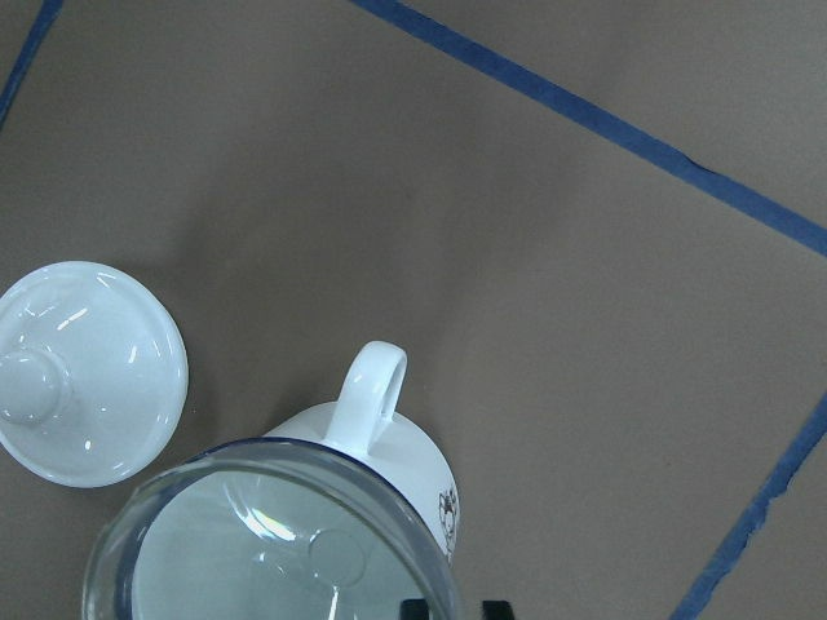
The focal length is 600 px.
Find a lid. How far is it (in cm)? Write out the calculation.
Position in the image: (93, 358)
Edge pixels: (93, 264), (93, 486)
Size in pixels = 486 − 264 = 222 px
True size ≈ 10.3 cm
Distance from the camera = focal length × true size ÷ size in pixels = 600 × 10.3 ÷ 222 = 27.8 cm
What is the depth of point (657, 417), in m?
0.252
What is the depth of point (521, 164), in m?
0.255
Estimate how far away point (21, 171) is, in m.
0.290
